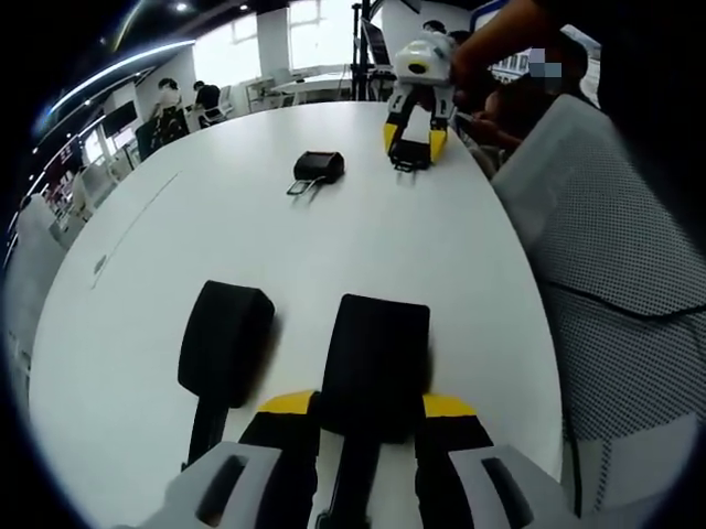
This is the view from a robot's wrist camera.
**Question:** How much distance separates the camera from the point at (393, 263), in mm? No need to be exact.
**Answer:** 176 mm

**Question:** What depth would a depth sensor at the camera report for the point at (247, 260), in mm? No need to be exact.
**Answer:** 179 mm

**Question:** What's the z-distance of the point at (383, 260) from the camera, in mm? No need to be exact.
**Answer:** 178 mm

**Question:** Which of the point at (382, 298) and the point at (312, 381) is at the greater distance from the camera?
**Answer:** The point at (382, 298)

